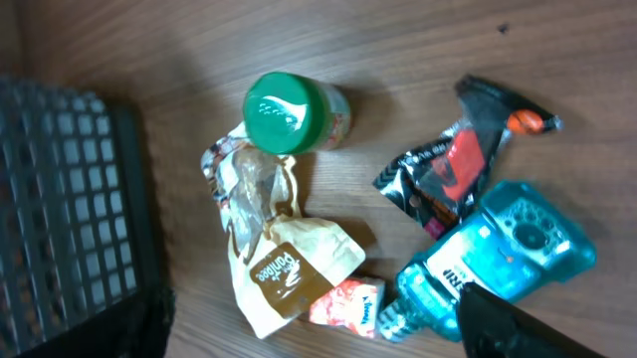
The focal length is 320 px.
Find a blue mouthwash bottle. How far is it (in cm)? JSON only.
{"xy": [516, 248], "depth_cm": 22.7}
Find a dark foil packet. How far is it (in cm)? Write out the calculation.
Pixel: (432, 180)
Opposite edges: (413, 217), (517, 95)
Size in the image = √((517 − 413)² + (217 − 95)²) = 160 px
Physical size ≈ 12.2 cm
Depth = focal length × physical size ÷ size in the image = 320 × 12.2 ÷ 160 = 24.4 cm
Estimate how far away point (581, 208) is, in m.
0.24
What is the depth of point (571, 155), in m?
0.24
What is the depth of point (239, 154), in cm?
35.5
